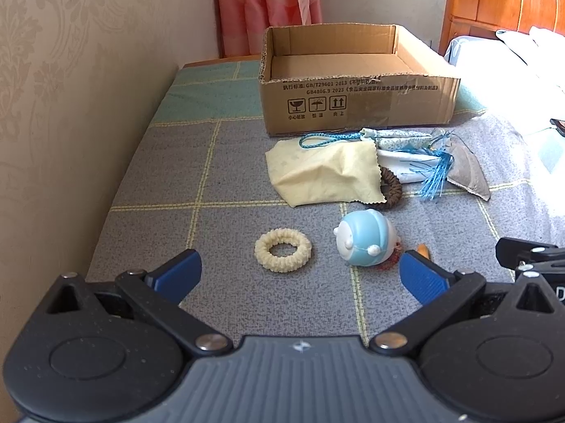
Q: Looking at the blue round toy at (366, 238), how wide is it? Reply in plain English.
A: 4.5 cm
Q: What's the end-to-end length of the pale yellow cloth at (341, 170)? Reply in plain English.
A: About 11.3 cm, I think.
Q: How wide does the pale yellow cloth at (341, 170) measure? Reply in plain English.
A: Maybe 5.6 cm.
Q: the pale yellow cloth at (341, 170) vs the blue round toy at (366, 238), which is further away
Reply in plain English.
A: Probably the pale yellow cloth.
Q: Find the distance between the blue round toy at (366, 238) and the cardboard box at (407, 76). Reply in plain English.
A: Looks like 20.9 cm.
